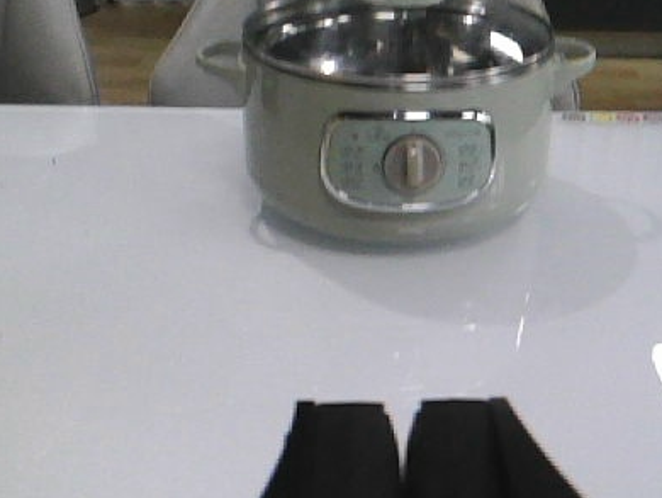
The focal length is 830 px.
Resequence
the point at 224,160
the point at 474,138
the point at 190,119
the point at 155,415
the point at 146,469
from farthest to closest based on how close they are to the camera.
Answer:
1. the point at 190,119
2. the point at 224,160
3. the point at 474,138
4. the point at 155,415
5. the point at 146,469

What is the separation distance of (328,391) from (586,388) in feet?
0.50

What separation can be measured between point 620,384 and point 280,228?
0.29 metres

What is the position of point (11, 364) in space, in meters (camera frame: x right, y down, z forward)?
(-0.191, 0.069, 0.521)

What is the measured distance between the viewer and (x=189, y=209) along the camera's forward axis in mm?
688

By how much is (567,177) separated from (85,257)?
408 millimetres

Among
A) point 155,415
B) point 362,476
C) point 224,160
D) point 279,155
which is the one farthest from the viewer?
point 224,160

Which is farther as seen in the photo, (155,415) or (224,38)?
(224,38)

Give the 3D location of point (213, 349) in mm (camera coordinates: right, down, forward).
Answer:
(-73, 62, 528)

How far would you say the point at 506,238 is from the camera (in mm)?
640

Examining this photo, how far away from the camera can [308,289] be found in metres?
0.58

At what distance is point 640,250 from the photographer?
623 millimetres

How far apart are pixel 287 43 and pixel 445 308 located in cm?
22.8

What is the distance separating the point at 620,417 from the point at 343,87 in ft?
0.87

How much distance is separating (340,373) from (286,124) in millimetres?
184

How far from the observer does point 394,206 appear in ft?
1.88

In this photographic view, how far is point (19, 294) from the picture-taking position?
1.923ft

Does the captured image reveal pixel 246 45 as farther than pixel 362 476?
Yes

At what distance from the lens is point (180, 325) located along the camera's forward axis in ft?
1.81

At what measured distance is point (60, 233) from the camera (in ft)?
2.15

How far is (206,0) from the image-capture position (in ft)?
3.15

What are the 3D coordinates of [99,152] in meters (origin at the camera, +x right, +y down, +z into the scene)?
(-0.210, -0.088, 0.783)

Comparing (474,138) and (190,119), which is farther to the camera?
(190,119)
